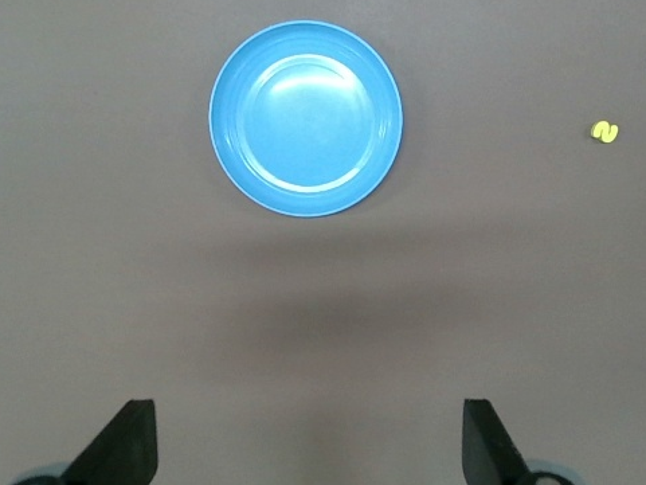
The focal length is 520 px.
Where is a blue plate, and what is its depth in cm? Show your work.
Pixel: (305, 108)
Edge pixels: (306, 22), (306, 215)
Apparent size = 215 - 22 = 193 px
Real size ≈ 19.6 cm
Distance from the camera = focal length × real size / apparent size = 520 × 19.6 / 193 = 52.8 cm
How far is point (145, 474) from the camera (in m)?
0.142
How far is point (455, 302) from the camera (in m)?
0.589
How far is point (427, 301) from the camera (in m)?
0.589
